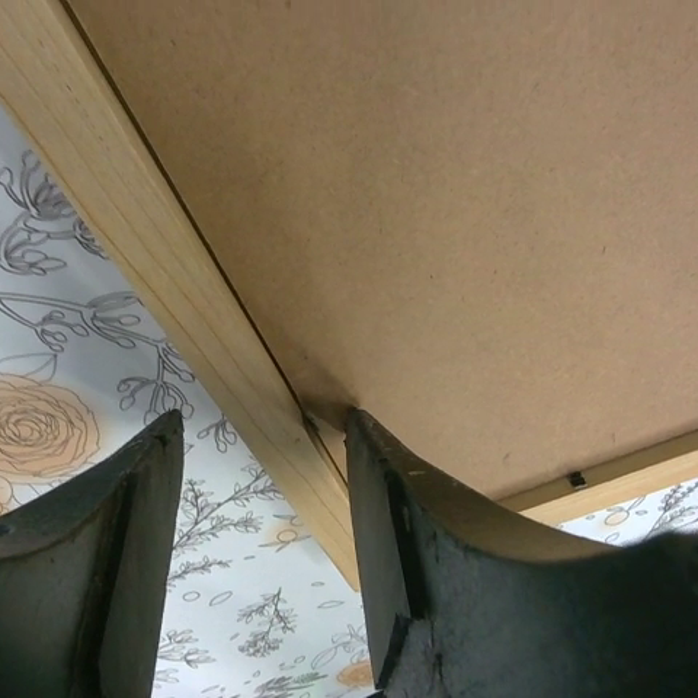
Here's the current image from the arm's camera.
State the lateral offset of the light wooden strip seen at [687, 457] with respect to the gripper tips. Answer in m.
right 0.126
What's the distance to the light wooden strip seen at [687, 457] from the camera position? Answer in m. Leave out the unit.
0.167
